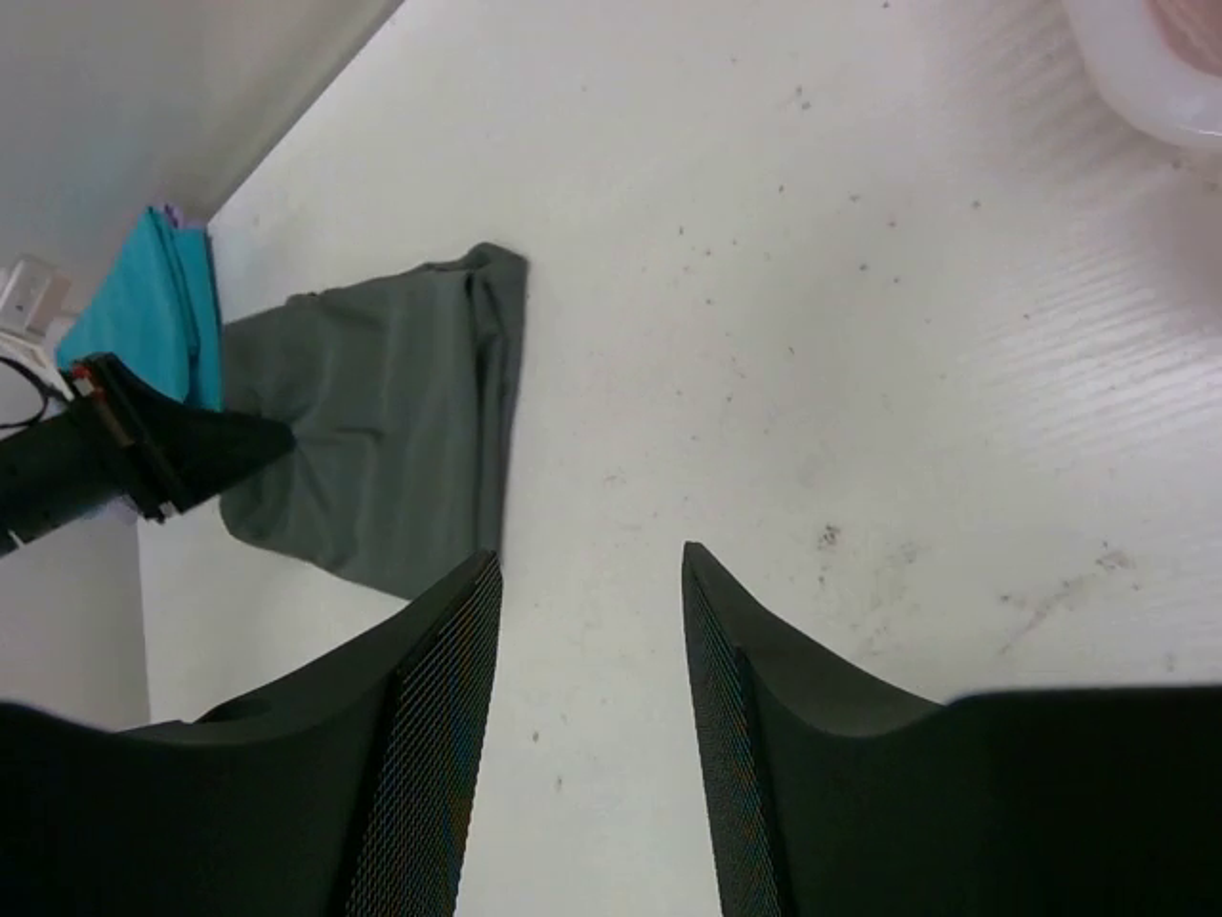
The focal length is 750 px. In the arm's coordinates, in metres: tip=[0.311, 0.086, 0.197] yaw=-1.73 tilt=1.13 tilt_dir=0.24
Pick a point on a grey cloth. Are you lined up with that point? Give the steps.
Grey cloth: at (392, 371)
Spot straight below the gripper: (905, 553)
Offset right in the image ~ -0.315 m
Offset up in the image ~ 0.122 m
Image right, in the arm's axes = (cos(yaw), sin(yaw)) = (cos(-1.73), sin(-1.73)) = (-0.159, -0.987)
Image up, in the arm's axes = (-sin(yaw), cos(yaw)) = (0.987, -0.159)
Move = offset right * image right + offset up * image up = -0.315 * (-0.159, -0.987) + 0.122 * (0.987, -0.159) = (0.170, 0.292) m
Goal = tip + move = (0.311, 0.086) + (0.170, 0.292) = (0.481, 0.378) m
Distance to move = sqrt(0.170**2 + 0.292**2) = 0.338 m
Lined up (within 0.02 m)? 0.338 >= 0.02, so no
